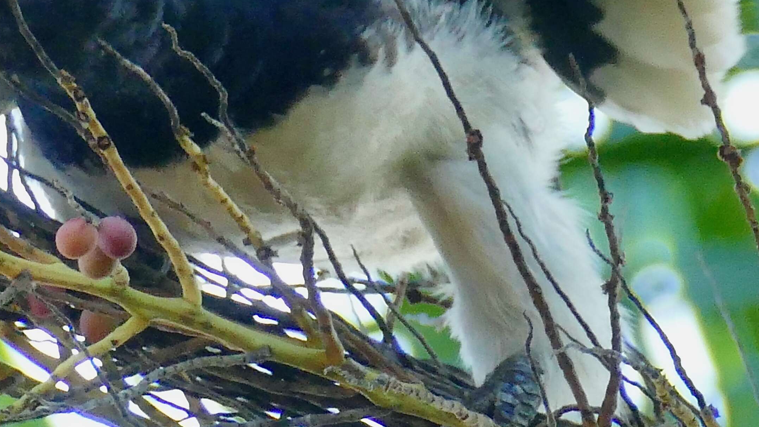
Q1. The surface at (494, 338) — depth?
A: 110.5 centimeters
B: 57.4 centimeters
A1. A

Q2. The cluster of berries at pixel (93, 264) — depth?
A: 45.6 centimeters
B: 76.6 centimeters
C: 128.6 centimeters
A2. B

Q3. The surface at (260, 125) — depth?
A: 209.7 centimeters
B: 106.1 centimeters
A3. B

